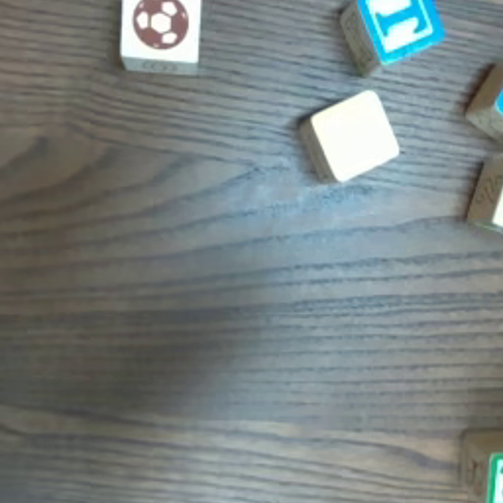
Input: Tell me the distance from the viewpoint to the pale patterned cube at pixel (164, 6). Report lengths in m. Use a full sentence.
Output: The pale patterned cube at pixel (164, 6) sits 0.248 meters from the camera.
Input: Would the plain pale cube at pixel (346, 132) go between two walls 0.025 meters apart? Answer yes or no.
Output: No
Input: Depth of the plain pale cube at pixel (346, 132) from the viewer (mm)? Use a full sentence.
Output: Relative to the camera, the plain pale cube at pixel (346, 132) sits at a depth of 263 millimeters.
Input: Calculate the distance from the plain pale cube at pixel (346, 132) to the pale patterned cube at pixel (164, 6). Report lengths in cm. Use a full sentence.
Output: The segment joining the plain pale cube at pixel (346, 132) and the pale patterned cube at pixel (164, 6) has a length of 8.7 centimeters.
